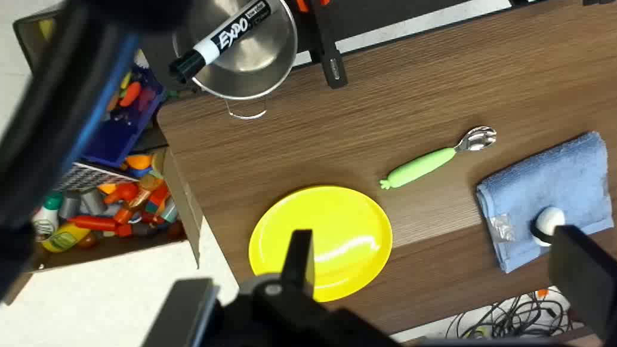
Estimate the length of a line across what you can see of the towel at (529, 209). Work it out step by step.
Actual size: about 17.2 cm
Edge pixels: (488, 228), (606, 176)
Size in pixels = sqrt((606 - 488)^2 + (228 - 176)^2) = 129 px
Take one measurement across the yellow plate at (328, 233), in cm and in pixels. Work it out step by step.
Actual size: about 18.0 cm
Edge pixels: (262, 215), (385, 265)
Size in pixels = sqrt((385 - 262)^2 + (265 - 215)^2) = 133 px
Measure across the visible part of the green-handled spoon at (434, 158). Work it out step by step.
Actual size: about 15.5 cm
Edge pixels: (379, 184), (495, 131)
Size in pixels = sqrt((495 - 379)^2 + (184 - 131)^2) = 128 px
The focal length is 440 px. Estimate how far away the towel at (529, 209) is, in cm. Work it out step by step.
Distance = focal length * actual size / size in pixels = 440 * 17.2 / 129 = 58.7 cm
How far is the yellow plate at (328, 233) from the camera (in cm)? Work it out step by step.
Distance = focal length * actual size / size in pixels = 440 * 18.0 / 133 = 59.5 cm
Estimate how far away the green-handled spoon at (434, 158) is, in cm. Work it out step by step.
Distance = focal length * actual size / size in pixels = 440 * 15.5 / 128 = 53.3 cm
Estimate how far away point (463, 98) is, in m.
0.516
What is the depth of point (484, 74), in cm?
50.5
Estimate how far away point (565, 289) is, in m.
0.150
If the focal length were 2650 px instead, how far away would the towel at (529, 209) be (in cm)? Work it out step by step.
Distance = focal length * actual size / size in pixels = 2650 * 17.2 / 129 = 353.3 cm
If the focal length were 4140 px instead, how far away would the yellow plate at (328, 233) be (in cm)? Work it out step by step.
Distance = focal length * actual size / size in pixels = 4140 * 18.0 / 133 = 560.3 cm
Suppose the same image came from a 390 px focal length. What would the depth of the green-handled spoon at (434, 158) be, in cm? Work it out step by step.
Distance = focal length * actual size / size in pixels = 390 * 15.5 / 128 = 47.2 cm
